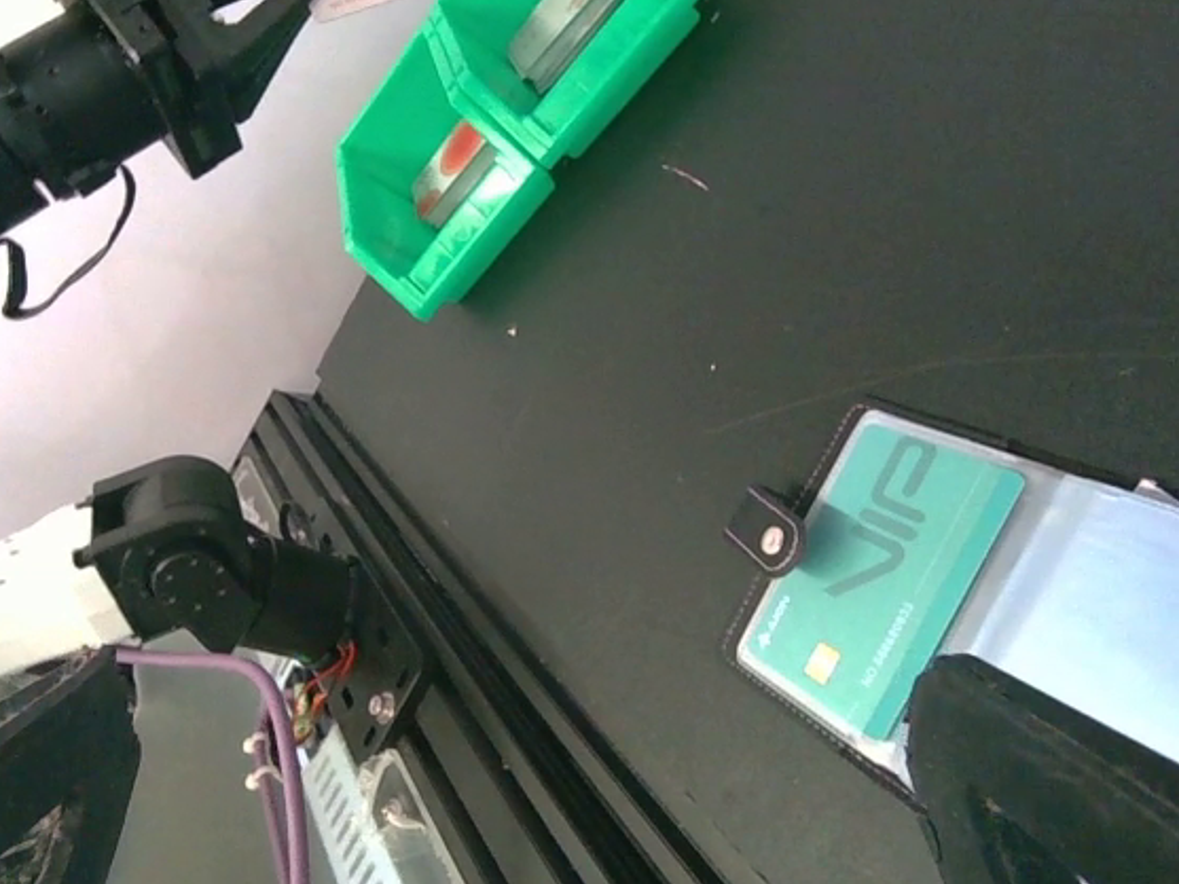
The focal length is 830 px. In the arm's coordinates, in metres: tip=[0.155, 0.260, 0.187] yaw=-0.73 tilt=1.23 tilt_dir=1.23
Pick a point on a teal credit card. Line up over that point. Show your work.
Teal credit card: pixel (909, 517)
Spot straight below the gripper: (1087, 847)
Gap right in the picture: about -0.013 m
Gap up in the picture: about 0.090 m
Picture right, in the arm's axes = (cos(yaw), sin(yaw)) = (cos(-0.73), sin(-0.73)) = (0.745, -0.667)
Picture up, in the arm's axes = (-sin(yaw), cos(yaw)) = (0.667, 0.745)
Move = gap right * picture right + gap up * picture up = -0.013 * (0.745, -0.667) + 0.090 * (0.667, 0.745) = (0.050, 0.076) m
Target = tip + move = (0.155, 0.260) + (0.050, 0.076) = (0.205, 0.336) m
Distance to move = sqrt(0.050^2 + 0.076^2) = 0.091 m
Lined up before moving (within 0.02 m)? 0.091 >= 0.02, so no
